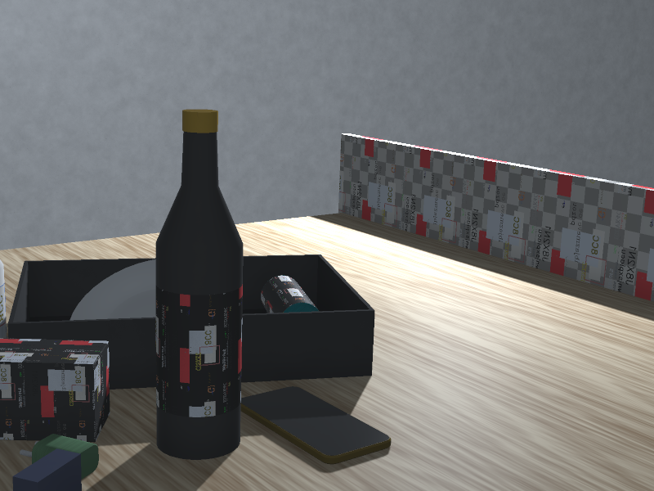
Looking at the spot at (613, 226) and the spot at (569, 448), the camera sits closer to the spot at (569, 448).
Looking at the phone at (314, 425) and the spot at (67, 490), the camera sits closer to the spot at (67, 490).
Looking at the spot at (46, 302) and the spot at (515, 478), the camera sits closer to the spot at (515, 478).
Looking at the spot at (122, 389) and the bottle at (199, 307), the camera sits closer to the bottle at (199, 307).
